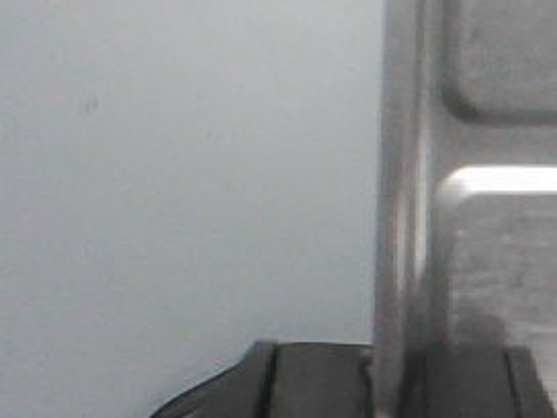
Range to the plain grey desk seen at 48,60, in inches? 38.1in, roughly.
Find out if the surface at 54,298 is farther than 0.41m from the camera yes
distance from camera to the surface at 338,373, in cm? That's 11.0cm.
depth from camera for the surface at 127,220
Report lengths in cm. Roughly 98.0cm from the viewpoint.
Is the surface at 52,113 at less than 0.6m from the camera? no
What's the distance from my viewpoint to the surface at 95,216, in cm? It's roughly 97.9cm from the lens.
